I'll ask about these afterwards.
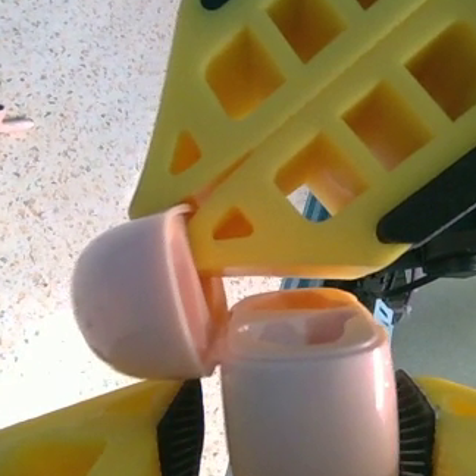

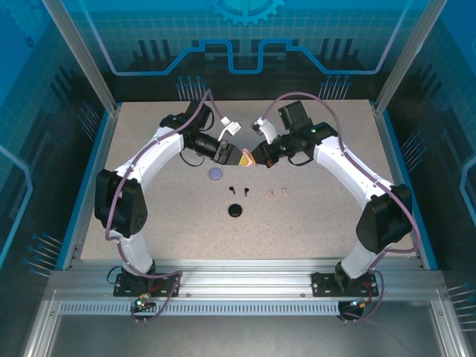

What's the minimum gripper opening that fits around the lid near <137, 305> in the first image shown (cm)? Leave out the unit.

1.6

